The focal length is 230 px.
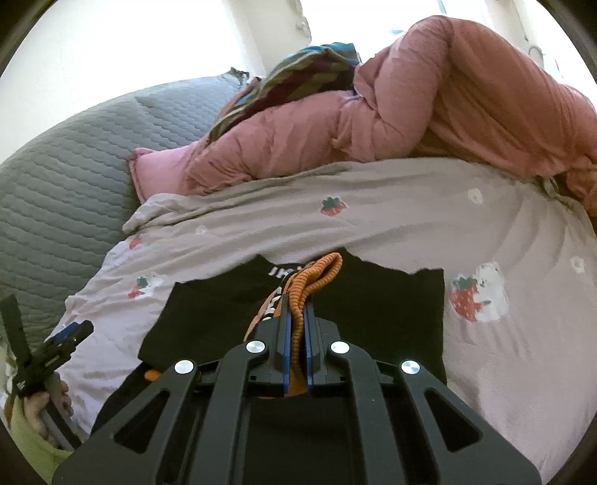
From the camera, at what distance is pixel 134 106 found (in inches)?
27.65

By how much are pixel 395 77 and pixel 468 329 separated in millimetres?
451

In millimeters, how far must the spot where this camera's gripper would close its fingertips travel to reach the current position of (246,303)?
185

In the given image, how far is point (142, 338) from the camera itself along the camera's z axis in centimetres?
28.8

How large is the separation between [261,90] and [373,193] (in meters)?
0.427

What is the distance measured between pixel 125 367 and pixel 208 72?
6.630ft

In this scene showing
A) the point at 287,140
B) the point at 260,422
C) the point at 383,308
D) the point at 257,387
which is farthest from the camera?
the point at 287,140

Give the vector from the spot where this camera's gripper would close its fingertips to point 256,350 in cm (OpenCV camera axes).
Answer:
(-1.5, 0.1, -5.5)

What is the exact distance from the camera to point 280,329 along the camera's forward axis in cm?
8.8

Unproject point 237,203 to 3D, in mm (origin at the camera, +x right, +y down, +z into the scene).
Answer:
(-149, -107, 558)

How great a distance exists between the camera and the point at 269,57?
78.08 inches

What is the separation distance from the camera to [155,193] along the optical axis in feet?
2.177

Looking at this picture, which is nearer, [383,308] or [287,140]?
[383,308]

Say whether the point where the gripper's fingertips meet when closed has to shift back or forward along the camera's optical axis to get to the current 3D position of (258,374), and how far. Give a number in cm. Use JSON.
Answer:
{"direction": "back", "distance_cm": 6.2}

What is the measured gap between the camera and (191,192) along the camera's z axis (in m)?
0.615

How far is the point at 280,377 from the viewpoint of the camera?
0.066 m

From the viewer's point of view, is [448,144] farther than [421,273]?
Yes

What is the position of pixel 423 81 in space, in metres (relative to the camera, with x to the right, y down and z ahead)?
(0.243, -0.315, 0.304)

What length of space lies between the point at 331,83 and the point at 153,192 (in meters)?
0.665

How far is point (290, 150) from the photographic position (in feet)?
1.631

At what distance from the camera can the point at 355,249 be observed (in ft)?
1.056

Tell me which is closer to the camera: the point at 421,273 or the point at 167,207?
the point at 421,273

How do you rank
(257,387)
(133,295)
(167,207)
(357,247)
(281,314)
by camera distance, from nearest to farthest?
(257,387)
(281,314)
(357,247)
(133,295)
(167,207)

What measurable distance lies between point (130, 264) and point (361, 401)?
60.4cm

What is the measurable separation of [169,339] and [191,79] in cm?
158.0

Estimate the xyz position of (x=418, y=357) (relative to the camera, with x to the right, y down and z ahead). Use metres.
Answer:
(0.113, 0.104, 0.173)

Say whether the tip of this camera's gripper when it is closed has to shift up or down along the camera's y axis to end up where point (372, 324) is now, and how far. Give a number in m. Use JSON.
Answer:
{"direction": "down", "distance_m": 0.046}
